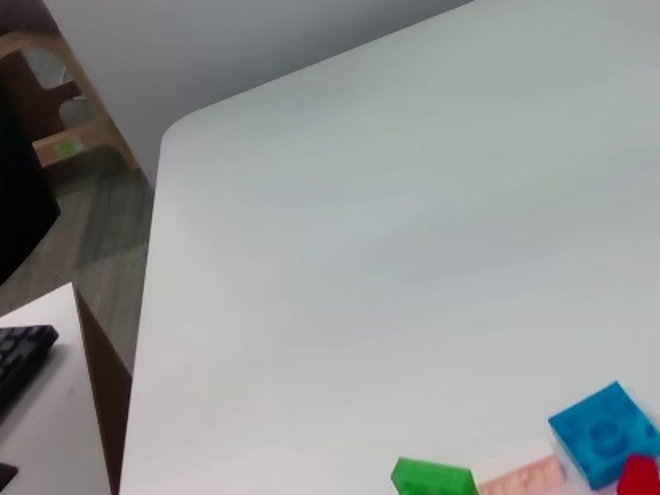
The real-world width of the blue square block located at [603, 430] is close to 3 centimetres.
